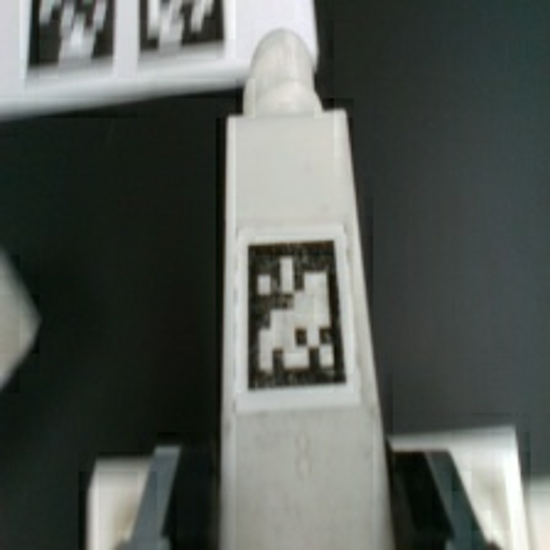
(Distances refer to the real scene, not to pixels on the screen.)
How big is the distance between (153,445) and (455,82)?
18.4 cm

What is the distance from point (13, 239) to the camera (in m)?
0.19

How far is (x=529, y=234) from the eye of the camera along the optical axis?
19.1cm

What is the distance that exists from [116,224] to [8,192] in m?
0.06

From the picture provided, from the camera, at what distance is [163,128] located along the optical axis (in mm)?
203

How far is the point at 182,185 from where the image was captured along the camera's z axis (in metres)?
0.20

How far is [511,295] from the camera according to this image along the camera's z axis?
186 mm

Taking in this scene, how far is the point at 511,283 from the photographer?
0.19 metres

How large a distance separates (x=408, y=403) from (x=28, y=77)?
217 millimetres

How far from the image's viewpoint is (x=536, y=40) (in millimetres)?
212

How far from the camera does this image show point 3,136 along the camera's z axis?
0.20m

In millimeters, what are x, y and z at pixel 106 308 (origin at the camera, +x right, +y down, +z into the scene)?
(-82, 10, 186)

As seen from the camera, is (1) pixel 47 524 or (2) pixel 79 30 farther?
(2) pixel 79 30

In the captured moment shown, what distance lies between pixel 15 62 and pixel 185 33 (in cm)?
9.2

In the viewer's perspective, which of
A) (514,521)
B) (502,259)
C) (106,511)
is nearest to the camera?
(514,521)

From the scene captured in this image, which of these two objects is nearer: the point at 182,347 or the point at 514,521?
the point at 514,521

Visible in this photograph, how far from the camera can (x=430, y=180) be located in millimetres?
197

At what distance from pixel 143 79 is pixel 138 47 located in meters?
0.01

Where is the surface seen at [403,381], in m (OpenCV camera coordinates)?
(0.058, 0.029, 0.179)

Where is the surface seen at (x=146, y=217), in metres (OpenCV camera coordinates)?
(-0.067, -0.015, 0.195)

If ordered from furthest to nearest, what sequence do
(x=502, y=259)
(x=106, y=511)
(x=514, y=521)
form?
(x=502, y=259)
(x=106, y=511)
(x=514, y=521)
